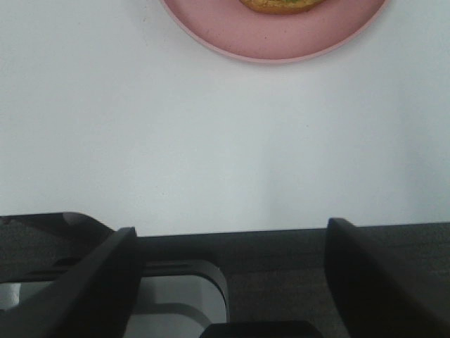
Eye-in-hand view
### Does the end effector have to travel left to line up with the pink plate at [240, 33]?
Nope

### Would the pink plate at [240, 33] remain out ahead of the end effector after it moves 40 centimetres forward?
Nope

